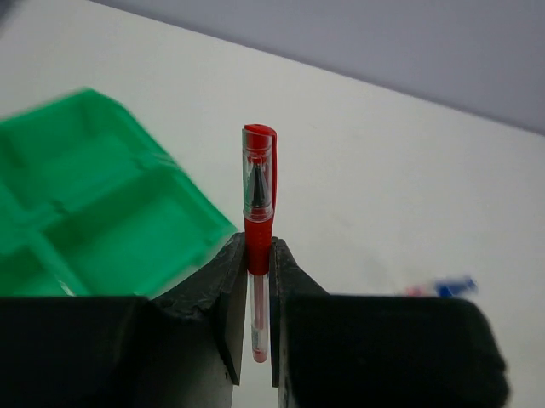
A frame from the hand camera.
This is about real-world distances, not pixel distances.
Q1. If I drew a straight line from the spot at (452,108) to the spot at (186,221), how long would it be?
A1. Approximately 57.4 centimeters.

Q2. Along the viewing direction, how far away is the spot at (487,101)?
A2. Approximately 64.8 centimeters.

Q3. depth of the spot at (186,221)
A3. Approximately 43.1 centimeters.

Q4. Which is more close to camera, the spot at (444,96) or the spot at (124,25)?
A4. The spot at (124,25).

